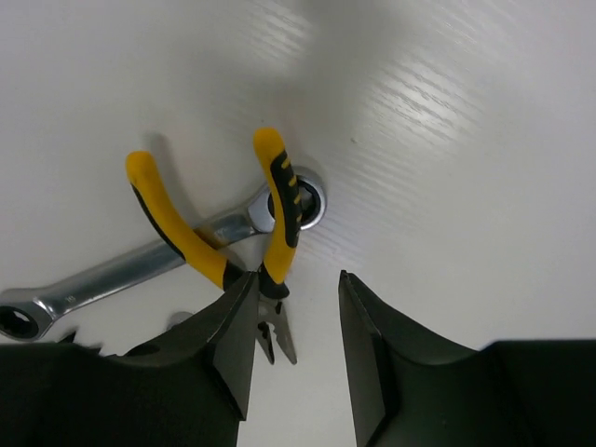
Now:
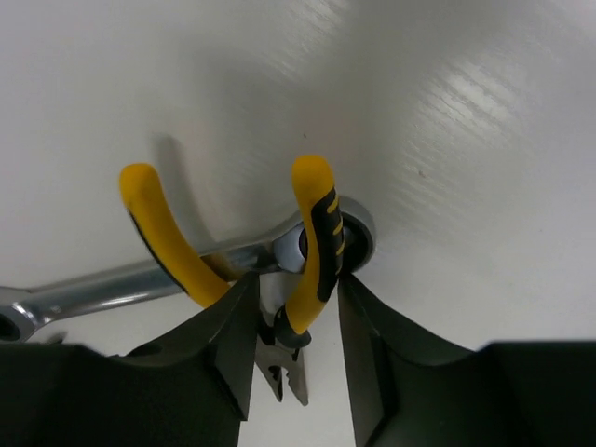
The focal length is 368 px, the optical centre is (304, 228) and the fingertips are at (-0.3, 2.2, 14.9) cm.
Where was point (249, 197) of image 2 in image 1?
[225, 176]
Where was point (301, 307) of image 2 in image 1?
[275, 257]
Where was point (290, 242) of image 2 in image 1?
[261, 206]
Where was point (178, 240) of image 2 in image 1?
[175, 215]
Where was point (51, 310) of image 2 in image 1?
[67, 300]
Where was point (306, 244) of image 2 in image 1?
[272, 202]
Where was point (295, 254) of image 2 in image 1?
[266, 216]
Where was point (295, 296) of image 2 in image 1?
[270, 249]
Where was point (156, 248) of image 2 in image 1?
[159, 220]
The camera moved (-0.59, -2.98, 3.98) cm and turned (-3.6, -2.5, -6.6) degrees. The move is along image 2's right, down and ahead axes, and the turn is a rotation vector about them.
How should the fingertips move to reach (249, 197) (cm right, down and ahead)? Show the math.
In image 1: (225, 176)
Lens distortion: small
Without the rotation = (225, 176) rotated by (3.6, 2.5, 6.6) degrees = (249, 145)
Disparity in y = 145 - 197 = -52 px
Pixels from centre = 145 - 228 = -83 px
Depth = (focal length * move down - pixels from centre * move ahead) / disparity = (368 * (-2.98) - (-83) * 3.98) / (-52) = (-1096.64 - (-330.34)) / (-52) = -766.3 / (-52) = 14.7 cm
Right of the camera = (x - centre x) * depth / focal length = (249 - 304) * 14.7 / 368 = -2.2 cm
Down from the camera = (y - centre y) * depth / focal length = (197 - 228) * 14.7 / 368 = -1.2 cm
From the fingertips = (right, down, depth) - fingertips = (-2.2, -1.2, 14.7) - (-0.3, 2.2, 14.9) = (-1.9, -3.4, -0.2) cm
Between the fingers? no
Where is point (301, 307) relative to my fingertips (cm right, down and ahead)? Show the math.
In image 1: (275, 257)
Lens distortion: small
Without the rotation = (275, 257) rotated by (3.6, 2.5, 6.6) degrees = (289, 231)
Disparity in y = 231 - 307 = -76 px
Pixels from centre = 231 - 228 = 3 px
Depth = (focal length * move down - pixels from centre * move ahead) / disparity = (368 * (-2.98) - 3 * 3.98) / (-76) = (-1096.64 - 11.94) / (-76) = -1108.58 / (-76) = 14.6 cm
Right of the camera = (x - centre x) * depth / focal length = (301 - 304) * 14.6 / 368 = -0.1 cm
Down from the camera = (y - centre y) * depth / focal length = (307 - 228) * 14.6 / 368 = 3.1 cm
From the fingertips = (right, down, depth) - fingertips = (-0.1, 3.1, 14.6) - (-0.3, 2.2, 14.9) = (0.2, 0.9, -0.3) cm
Between the fingers? yes
